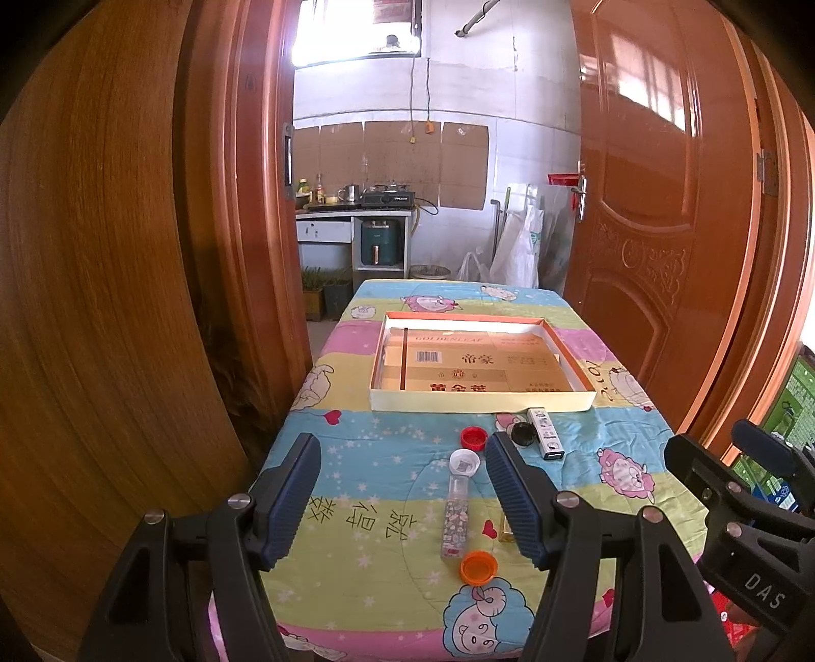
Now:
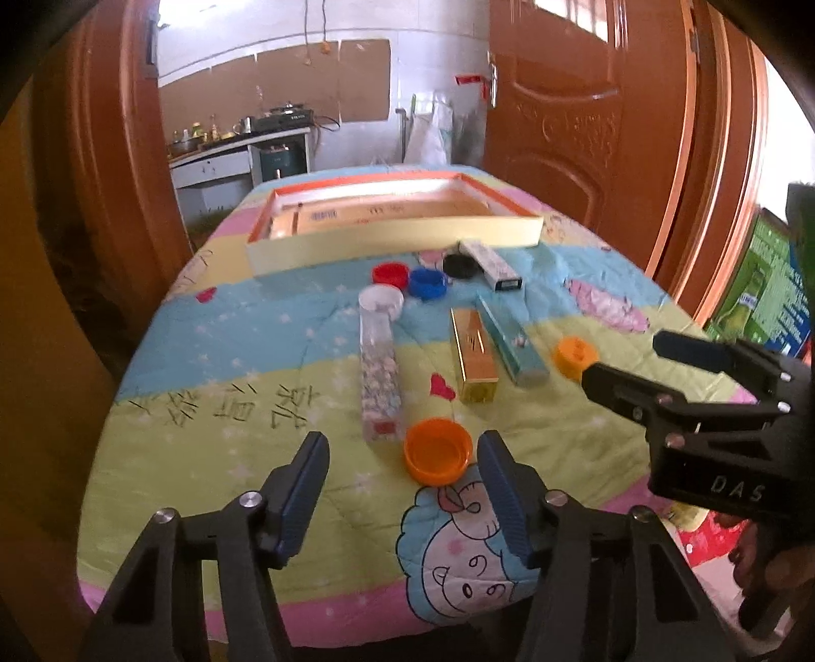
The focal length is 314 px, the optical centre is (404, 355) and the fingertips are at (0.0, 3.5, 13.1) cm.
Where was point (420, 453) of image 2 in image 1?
[468, 568]
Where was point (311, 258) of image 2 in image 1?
[417, 408]
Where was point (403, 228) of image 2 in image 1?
[488, 397]
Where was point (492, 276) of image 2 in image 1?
[544, 446]
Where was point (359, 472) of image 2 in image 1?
[433, 571]
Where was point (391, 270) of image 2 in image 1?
[475, 435]
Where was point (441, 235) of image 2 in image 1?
[516, 403]
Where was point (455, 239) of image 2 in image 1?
[525, 406]
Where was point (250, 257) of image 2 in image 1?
[370, 396]
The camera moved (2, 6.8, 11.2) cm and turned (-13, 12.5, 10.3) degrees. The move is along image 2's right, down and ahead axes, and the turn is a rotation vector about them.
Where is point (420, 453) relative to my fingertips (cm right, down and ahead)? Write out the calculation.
In image 1: (468, 568)
Lens distortion: too large to triangulate
Depth ≈ 13.3 cm
Right of the camera ≈ 0.7 cm
Down from the camera ≈ 4.3 cm
From the fingertips = (right, down, depth) - fingertips = (0.7, 4.3, 13.3) - (0.0, 3.5, 13.1) = (0.7, 0.8, 0.2) cm
Would the fingertips close on that exact spot? yes
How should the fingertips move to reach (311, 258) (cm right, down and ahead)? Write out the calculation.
In image 1: (417, 408)
Lens distortion: too large to triangulate
Depth ≈ 26.0 cm
Right of the camera ≈ -8.2 cm
Down from the camera ≈ -8.7 cm
From the fingertips = (right, down, depth) - fingertips = (-8.2, -8.7, 26.0) - (0.0, 3.5, 13.1) = (-8.2, -12.2, 12.9) cm
Would the fingertips close on that exact spot? no
